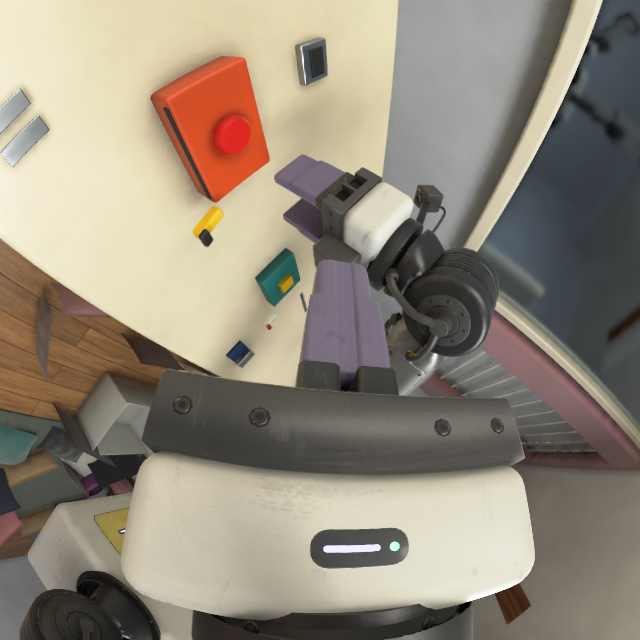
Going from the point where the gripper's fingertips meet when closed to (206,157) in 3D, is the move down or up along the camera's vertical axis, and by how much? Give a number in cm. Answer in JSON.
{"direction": "up", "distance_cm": 12.5}

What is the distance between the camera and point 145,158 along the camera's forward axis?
19.1 centimetres

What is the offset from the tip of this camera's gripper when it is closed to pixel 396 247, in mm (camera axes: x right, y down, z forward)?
(50, -43, 81)

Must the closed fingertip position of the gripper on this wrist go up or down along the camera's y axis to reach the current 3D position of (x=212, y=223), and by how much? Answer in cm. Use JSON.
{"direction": "up", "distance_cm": 7.4}

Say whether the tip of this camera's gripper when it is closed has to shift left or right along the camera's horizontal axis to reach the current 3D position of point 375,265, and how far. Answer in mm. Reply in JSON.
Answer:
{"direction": "right", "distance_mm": 36}

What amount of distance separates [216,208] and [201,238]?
0.03 meters

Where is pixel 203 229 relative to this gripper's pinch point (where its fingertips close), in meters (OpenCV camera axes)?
(-0.105, -0.066, 0.099)

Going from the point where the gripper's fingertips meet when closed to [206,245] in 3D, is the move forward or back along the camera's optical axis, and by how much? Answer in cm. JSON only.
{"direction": "forward", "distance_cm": 10.8}

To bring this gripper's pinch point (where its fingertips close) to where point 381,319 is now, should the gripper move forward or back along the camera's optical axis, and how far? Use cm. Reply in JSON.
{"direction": "back", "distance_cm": 3.4}

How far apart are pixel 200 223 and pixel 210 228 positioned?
0.40 inches

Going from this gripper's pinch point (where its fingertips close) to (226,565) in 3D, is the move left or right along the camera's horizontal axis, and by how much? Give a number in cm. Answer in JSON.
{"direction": "left", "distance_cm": 2.3}

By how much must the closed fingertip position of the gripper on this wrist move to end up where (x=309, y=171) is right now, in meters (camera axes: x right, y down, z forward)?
(-0.016, -0.116, 0.102)

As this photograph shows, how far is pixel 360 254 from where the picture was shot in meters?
0.23

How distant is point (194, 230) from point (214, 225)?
1.9 centimetres

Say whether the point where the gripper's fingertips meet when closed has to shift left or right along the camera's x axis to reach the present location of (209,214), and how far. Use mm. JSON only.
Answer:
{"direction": "left", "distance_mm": 104}

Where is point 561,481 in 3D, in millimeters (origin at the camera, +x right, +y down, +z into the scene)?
(1608, 1076, 1304)

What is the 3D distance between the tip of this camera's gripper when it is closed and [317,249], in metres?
0.11

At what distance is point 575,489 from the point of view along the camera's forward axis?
3.694 feet

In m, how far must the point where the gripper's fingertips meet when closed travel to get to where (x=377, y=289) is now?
0.12

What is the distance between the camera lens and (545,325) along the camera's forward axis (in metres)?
0.88
